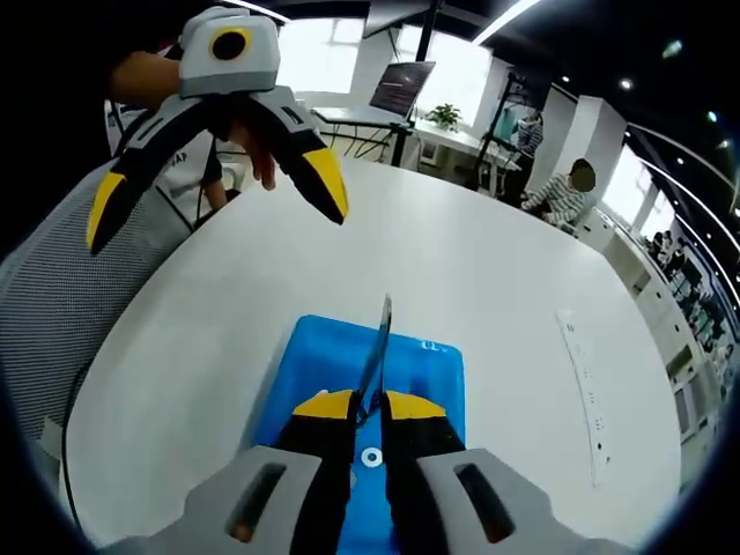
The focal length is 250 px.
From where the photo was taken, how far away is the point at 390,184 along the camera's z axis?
0.526 meters

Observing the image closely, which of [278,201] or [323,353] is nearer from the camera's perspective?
[323,353]

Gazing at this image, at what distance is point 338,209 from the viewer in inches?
5.09

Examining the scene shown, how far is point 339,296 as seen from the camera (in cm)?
25.7

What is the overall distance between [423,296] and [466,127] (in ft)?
13.482

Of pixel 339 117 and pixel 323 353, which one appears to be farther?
pixel 339 117

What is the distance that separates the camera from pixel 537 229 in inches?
22.28

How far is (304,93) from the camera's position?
3191 millimetres

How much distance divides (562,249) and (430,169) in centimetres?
280.0

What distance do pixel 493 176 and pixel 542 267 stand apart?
72.96 inches

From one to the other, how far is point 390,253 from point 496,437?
258 mm

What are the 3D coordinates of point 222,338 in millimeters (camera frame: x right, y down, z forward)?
(-137, 51, 190)

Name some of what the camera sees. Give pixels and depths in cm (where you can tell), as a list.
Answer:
- container (318, 364): 18.9 cm
- tweezers (378, 347)

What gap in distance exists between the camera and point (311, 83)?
3027 millimetres

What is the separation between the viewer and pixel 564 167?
2.563 m

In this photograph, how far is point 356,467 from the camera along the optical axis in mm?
138

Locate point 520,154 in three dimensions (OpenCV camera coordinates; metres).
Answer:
(1.174, -1.015, 1.471)

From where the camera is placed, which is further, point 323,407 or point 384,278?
point 384,278
